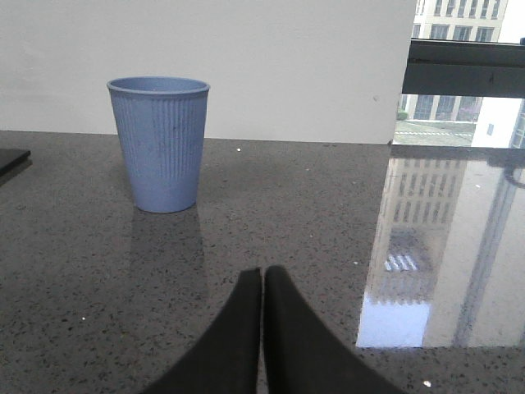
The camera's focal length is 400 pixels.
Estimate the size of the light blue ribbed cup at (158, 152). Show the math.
Real size: about 12.4 cm
Edges: (158, 76), (158, 213)
Size in the image = 213 - 76 = 137 px
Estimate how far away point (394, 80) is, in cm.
55.4
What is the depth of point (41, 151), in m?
0.48
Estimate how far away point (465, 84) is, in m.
0.88
